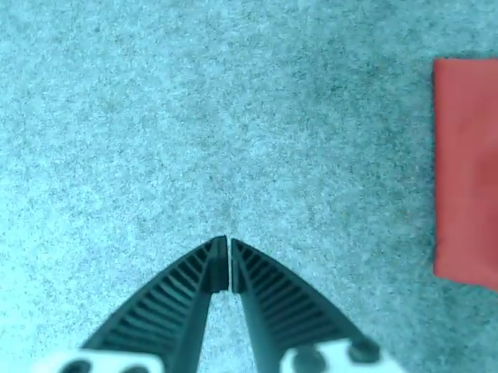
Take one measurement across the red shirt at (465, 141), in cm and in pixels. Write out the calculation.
True span: about 15.7 cm
Edges: (465, 59), (465, 283)
Span in the image = 283 - 59 = 224 px
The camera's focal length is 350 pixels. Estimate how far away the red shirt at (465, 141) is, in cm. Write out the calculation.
Depth = focal length * true span / span in the image = 350 * 15.7 / 224 = 24.5 cm
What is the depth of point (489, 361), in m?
0.250
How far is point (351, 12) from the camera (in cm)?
25.7
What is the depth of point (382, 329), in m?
0.260
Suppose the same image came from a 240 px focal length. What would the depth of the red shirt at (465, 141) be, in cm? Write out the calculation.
Depth = focal length * true span / span in the image = 240 * 15.7 / 224 = 16.8 cm
